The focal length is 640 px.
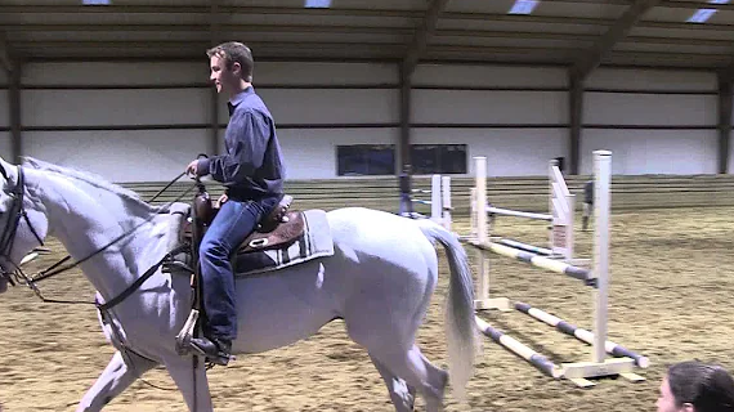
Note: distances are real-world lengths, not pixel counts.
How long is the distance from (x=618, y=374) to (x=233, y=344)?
3.04 meters

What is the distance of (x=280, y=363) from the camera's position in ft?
16.6

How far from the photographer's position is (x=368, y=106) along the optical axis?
1927 cm

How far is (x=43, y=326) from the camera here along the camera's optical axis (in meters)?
6.21

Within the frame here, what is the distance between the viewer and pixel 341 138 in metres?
19.2

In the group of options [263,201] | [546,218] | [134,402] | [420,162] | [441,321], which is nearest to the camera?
[263,201]

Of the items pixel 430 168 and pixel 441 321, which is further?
pixel 430 168

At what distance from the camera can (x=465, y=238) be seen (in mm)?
6381

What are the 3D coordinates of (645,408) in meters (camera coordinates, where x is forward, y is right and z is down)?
(4.09, 1.75, 1.28)

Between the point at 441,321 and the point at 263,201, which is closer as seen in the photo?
the point at 263,201

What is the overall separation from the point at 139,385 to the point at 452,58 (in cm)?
1675

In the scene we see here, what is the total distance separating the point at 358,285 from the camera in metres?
3.21

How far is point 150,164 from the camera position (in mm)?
18173

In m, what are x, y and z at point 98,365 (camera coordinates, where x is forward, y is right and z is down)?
(4.97, -2.11, 1.25)

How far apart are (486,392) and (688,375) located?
287cm

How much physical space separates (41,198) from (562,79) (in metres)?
19.8

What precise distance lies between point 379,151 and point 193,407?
55.2ft

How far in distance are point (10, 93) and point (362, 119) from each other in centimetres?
973

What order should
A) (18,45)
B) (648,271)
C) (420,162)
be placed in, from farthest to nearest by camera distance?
(420,162)
(18,45)
(648,271)

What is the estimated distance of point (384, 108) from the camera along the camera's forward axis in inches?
764

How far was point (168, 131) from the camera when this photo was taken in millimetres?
18140

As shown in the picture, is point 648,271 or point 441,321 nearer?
point 441,321

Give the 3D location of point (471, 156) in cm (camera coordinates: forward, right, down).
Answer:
(1997, 323, -153)
